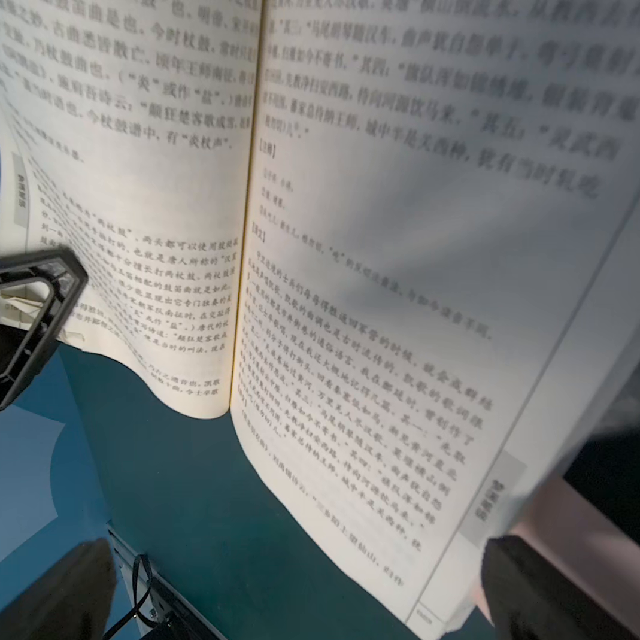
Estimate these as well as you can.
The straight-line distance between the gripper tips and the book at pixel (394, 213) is 8.9 cm.
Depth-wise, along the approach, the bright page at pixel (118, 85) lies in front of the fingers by 6.6 cm.
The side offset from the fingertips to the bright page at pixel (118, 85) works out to 4.7 cm to the left.
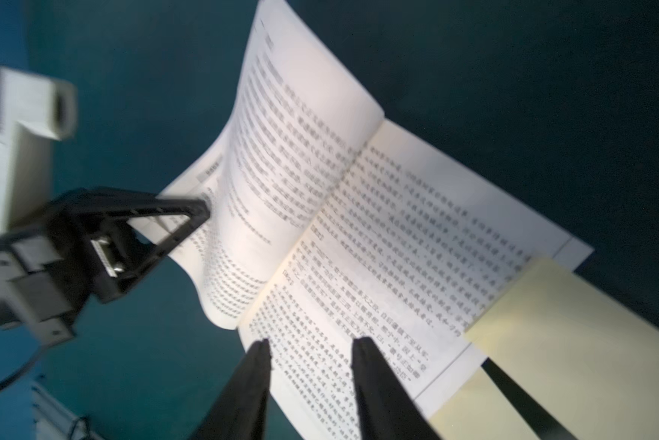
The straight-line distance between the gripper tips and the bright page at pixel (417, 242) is 9.6 cm.
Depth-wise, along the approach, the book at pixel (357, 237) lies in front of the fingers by 8.2 cm.
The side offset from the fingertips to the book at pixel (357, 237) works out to 3.4 cm to the right.
